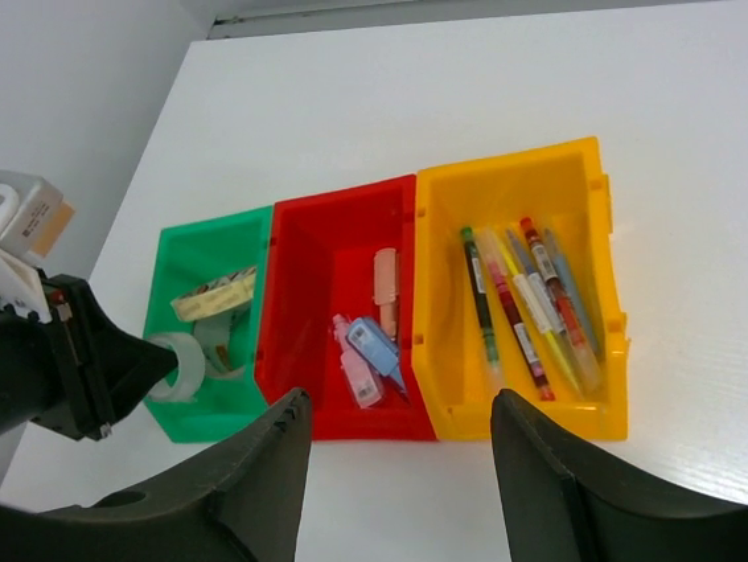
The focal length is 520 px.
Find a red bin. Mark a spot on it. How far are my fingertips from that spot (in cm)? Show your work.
Where the fingertips would meet: at (401, 403), depth ≈ 14.9 cm
Red bin: at (327, 237), depth ≈ 43.2 cm
Forward = object depth − fingertip depth = 43.2 − 14.9 = 28.3 cm
Right of the fingertips ≈ -6.6 cm
Down from the fingertips ≈ -9.3 cm
Total distance = √(forward² + right² + down²) = √(28.3² + (-6.6)² + (-9.3)²) = 30.5 cm
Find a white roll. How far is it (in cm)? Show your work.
Location: (183, 344)
Edge pixels: (177, 332), (177, 401)
Apparent span = 401 − 332 = 69 px
Real span ≈ 5.1 cm
Distance from the camera = focal length × real span / apparent span = 520 × 5.1 / 69 = 38.4 cm
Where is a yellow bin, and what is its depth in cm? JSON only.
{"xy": [555, 185], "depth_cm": 35.3}
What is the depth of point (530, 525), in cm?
10.4
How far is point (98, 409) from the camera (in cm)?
30.8
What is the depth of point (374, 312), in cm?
42.5
